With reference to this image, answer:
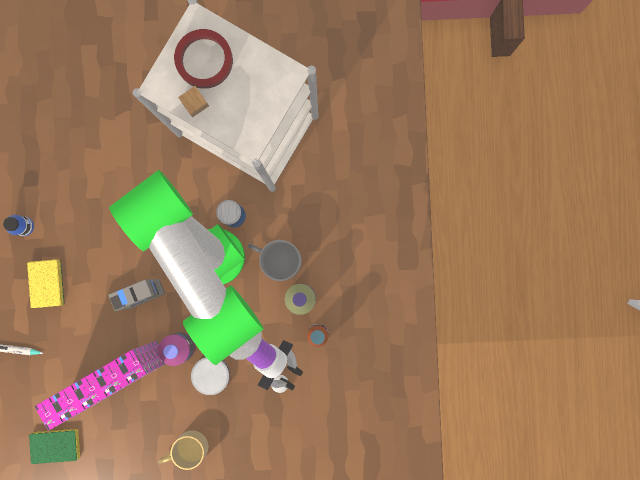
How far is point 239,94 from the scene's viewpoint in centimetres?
177.2

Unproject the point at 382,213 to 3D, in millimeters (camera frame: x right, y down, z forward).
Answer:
(142, -60, 2275)

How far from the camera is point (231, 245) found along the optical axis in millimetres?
2131

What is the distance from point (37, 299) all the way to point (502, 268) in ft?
4.563

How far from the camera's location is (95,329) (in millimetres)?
2270

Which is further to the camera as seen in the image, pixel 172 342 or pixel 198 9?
pixel 172 342

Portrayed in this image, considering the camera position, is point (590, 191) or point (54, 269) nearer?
point (54, 269)

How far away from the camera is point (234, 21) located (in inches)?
90.31

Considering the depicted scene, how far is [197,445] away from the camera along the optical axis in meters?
2.255

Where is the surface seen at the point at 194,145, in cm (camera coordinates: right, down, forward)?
(-28.6, -21.5, 228.4)

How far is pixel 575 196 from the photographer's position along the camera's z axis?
2.987 metres

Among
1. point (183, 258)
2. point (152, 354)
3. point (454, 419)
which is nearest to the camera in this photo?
point (183, 258)

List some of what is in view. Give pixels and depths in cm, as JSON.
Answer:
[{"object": "box", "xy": [136, 294], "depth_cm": 209.4}]

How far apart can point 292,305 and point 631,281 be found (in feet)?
4.221

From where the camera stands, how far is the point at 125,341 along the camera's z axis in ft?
7.443

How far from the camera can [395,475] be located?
88.70 inches

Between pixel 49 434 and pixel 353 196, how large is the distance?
0.863 meters

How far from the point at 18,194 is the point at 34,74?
0.910ft
